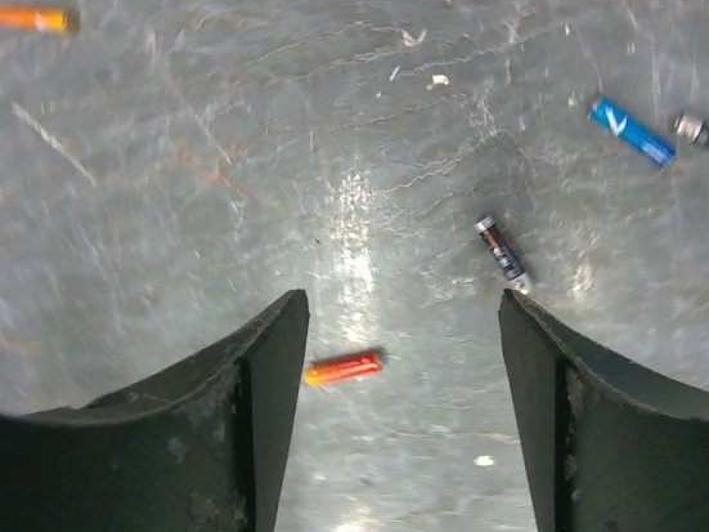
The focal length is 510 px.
So if I just push forward from here, do I pass within 2 inches of the dark battery at 690,128?
Answer: Nope.
my fingertips and the orange-red battery at 324,372, less than 8 inches apart?
Answer: Yep.
Advance the TCP 6 inches along its approach direction: would it remain short of the dark battery at 690,128?
Answer: Nope.
